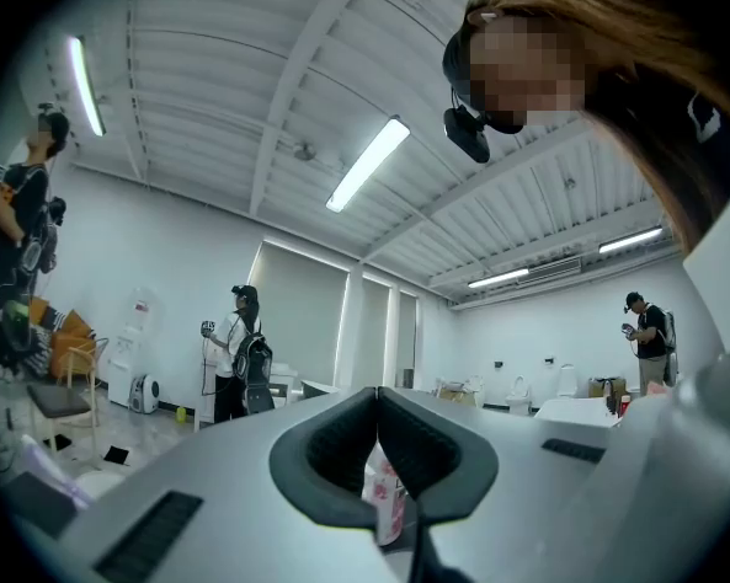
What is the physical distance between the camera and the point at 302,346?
3.114 m

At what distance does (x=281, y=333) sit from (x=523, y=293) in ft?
17.704

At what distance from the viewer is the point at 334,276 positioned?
377.5 centimetres

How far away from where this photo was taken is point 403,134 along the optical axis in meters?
1.285

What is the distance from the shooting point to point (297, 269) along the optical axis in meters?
3.380

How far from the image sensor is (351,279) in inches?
152.21

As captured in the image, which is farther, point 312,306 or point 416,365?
point 416,365

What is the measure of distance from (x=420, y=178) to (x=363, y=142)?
841 mm

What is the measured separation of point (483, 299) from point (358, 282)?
11.421 ft

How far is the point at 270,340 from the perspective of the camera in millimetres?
2855

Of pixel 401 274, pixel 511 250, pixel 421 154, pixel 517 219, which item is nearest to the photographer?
pixel 421 154

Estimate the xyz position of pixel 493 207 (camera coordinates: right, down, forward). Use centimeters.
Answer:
(187.6, -127.9, 227.3)

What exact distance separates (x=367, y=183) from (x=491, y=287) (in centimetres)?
425.1

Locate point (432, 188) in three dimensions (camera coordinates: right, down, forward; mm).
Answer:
(893, -1399, 2235)

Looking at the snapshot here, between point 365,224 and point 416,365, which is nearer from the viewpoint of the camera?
point 365,224

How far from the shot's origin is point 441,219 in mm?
2724

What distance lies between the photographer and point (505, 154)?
151.4 centimetres

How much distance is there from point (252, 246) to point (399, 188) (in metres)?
2.521

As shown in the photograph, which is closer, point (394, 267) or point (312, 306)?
point (312, 306)

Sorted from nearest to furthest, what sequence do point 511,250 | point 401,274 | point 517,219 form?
point 517,219, point 511,250, point 401,274

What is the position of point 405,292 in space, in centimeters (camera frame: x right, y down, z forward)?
(103.0, 1.2, 462.7)

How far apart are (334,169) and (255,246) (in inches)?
75.80

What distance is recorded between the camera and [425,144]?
167.1 centimetres
